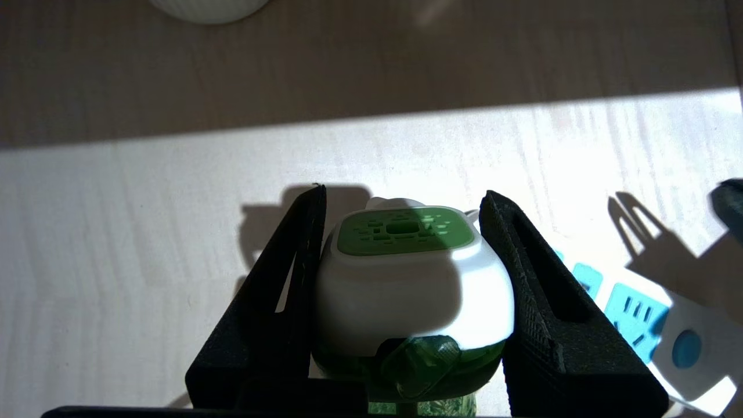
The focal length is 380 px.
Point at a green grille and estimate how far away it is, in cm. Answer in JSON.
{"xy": [408, 230], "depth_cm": 9.2}
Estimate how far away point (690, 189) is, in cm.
24.1
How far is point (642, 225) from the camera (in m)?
0.24
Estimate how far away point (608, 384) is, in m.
0.06
